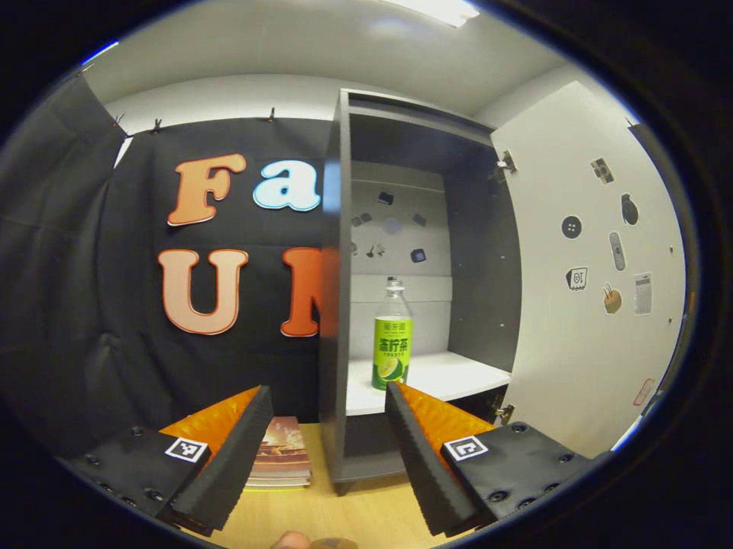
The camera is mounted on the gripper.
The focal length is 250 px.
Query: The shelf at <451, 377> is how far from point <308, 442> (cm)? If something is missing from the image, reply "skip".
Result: 49.5 centimeters
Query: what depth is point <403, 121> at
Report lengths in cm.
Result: 43.6 centimeters
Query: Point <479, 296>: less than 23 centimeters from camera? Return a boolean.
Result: false
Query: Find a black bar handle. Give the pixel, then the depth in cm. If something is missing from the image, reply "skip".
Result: skip
